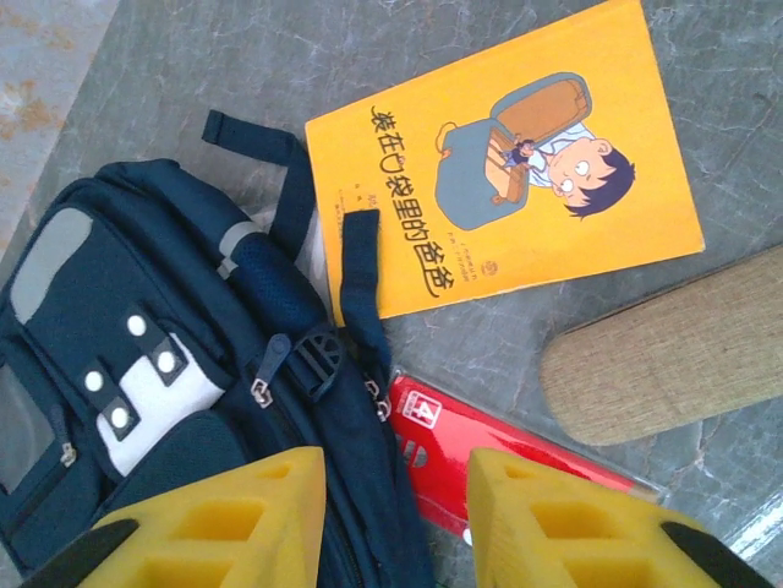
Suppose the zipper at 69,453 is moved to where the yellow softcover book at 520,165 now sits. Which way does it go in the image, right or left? right
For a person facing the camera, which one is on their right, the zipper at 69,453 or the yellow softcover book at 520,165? the zipper
